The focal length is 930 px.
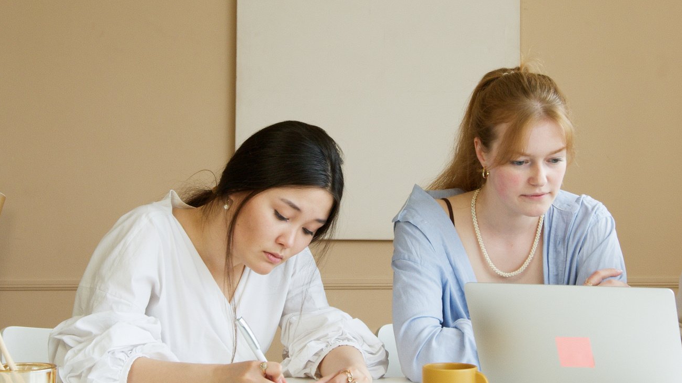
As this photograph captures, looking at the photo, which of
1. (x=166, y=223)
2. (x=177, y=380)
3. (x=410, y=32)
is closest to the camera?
(x=177, y=380)

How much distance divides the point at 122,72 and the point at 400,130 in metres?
0.98

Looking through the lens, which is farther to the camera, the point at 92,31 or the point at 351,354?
the point at 92,31

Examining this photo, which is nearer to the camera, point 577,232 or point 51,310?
point 577,232

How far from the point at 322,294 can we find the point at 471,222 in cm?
37

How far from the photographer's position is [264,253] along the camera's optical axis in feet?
5.90

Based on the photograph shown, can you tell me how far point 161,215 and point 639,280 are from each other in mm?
1975

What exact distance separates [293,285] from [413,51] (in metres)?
1.39

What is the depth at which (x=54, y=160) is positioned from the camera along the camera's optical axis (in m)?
3.19

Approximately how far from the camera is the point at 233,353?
6.27 feet

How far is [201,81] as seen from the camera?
320 centimetres

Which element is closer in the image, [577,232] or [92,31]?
[577,232]

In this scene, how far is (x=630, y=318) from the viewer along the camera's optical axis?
134cm

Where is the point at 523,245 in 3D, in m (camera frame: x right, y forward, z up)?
(0.40, 2.08, -0.12)

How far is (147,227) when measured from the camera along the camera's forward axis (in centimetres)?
183

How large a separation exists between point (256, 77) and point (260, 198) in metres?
1.46

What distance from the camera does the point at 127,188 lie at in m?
3.20

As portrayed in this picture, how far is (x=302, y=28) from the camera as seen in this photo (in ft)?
10.4

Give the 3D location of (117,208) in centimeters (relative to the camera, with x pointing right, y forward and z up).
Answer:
(-77, 320, -6)

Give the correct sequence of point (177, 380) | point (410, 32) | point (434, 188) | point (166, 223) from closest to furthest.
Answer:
point (177, 380) < point (166, 223) < point (434, 188) < point (410, 32)

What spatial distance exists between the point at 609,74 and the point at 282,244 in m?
1.86

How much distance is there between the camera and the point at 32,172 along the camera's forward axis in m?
3.19

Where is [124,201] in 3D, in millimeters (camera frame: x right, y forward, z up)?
(-746, 3204, -34)
